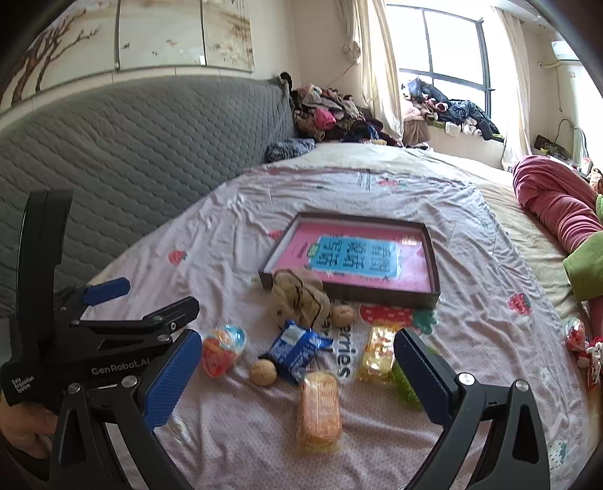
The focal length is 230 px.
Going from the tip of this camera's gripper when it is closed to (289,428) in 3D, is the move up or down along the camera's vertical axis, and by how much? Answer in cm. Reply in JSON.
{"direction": "down", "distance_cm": 14.0}

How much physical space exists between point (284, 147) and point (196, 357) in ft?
4.413

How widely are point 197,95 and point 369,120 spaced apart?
5.566 feet

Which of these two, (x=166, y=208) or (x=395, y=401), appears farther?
(x=166, y=208)

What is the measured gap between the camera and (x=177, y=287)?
0.405 m

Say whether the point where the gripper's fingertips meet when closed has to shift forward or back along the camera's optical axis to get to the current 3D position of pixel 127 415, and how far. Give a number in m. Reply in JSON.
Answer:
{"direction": "back", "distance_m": 0.085}

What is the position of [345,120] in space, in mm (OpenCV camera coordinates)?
(380, -1184, 1630)

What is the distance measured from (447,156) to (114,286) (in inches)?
68.32

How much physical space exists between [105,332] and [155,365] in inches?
2.45

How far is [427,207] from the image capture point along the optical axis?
1.821 feet

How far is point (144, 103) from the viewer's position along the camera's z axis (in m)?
0.524

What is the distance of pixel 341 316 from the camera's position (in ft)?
1.031

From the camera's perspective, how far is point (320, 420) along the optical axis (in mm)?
183

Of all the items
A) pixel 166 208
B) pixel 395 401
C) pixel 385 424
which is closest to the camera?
pixel 385 424

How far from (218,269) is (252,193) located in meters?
0.389

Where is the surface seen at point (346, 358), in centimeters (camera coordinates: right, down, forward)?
(6.0, 11.9, 27.2)

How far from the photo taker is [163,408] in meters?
0.065

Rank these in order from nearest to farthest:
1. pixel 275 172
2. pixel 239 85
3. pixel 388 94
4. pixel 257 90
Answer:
pixel 275 172 → pixel 239 85 → pixel 257 90 → pixel 388 94

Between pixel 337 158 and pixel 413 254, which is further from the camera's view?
pixel 337 158

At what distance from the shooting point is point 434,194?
636mm

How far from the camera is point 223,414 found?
0.718 feet

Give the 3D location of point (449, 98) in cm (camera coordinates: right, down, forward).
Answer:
(199.4, -220.4, 198.8)

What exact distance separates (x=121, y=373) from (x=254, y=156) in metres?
1.262

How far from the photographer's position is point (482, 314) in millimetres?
279

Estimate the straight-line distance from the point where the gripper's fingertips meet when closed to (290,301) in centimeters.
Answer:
21.1

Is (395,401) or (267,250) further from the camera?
(267,250)

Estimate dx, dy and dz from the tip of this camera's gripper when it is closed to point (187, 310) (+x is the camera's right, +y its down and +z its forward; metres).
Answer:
(-0.085, -0.001, 0.029)
